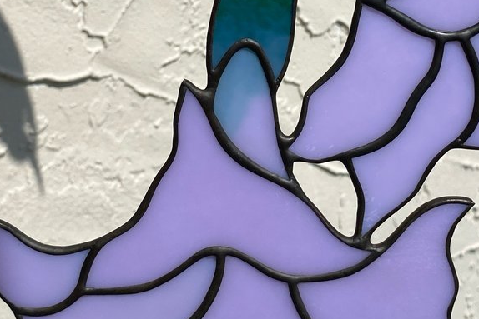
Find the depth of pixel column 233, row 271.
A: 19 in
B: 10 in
A
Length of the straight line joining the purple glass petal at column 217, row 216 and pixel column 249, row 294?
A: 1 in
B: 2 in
A
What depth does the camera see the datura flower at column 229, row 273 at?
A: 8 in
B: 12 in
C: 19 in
C
